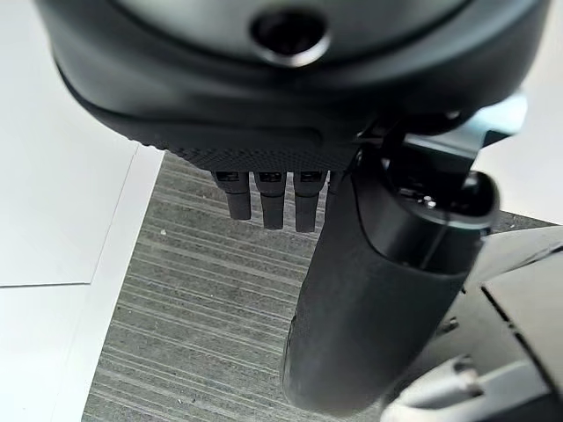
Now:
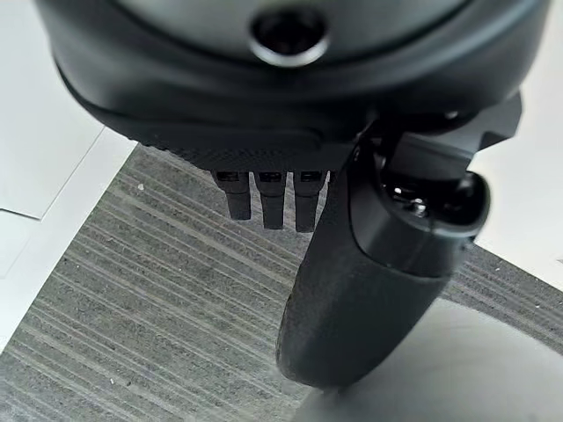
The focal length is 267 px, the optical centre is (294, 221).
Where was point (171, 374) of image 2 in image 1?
[226, 386]
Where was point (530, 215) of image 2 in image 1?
[514, 175]
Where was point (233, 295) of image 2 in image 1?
[262, 308]
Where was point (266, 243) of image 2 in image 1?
[280, 254]
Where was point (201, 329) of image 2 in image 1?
[242, 342]
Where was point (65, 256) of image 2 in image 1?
[118, 305]
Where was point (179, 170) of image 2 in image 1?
[190, 209]
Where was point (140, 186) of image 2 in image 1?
[162, 232]
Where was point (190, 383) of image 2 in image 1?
[243, 391]
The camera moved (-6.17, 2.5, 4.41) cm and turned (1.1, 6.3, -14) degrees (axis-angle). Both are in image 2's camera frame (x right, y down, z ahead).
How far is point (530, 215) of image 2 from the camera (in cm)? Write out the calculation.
In image 1: (514, 175)
Lens distortion: small
With the camera's turn undone = (514, 175) rotated by (-1.1, -6.3, 14) degrees = (472, 230)
Disparity in x = 472 - 530 = -58 px
Pixels from centre = 472 - 294 = 178 px
Depth = (focal length × move right - pixels from centre × move ahead) / disparity = (267 × (-6.17) - 178 × 4.41) / (-58) = (-1647.39 - 784.98) / (-58) = -2432.37 / (-58) = 41.9 cm
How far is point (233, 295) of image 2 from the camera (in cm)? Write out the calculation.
In image 1: (262, 308)
Lens distortion: small
With the camera's turn undone = (262, 308) rotated by (-1.1, -6.3, 14) degrees = (210, 302)
Disparity in x = 210 - 233 = -23 px
Pixels from centre = 210 - 294 = -84 px
Depth = (focal length × move right - pixels from centre × move ahead) / disparity = (267 × (-6.17) - (-84) × 4.41) / (-23) = (-1647.39 - (-370.44)) / (-23) = -1276.95 / (-23) = 55.5 cm
